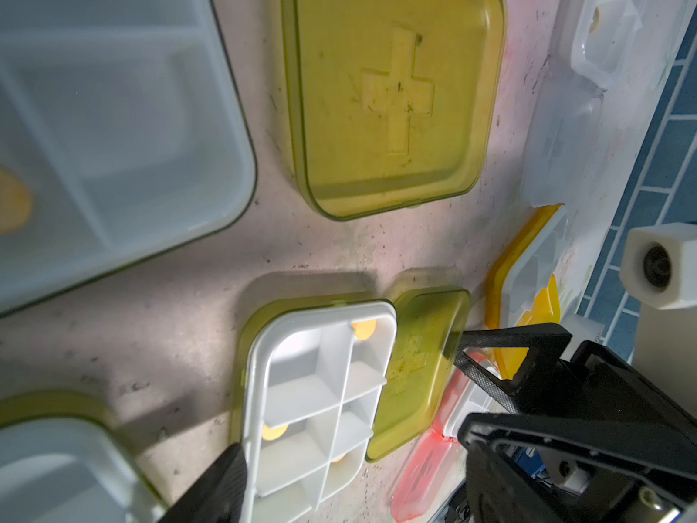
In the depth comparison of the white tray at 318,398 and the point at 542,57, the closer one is the white tray at 318,398.
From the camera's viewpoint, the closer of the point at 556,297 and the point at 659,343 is the point at 659,343.
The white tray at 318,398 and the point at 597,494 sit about 11.2 cm from each other.
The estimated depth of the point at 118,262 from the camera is 5.9 cm.
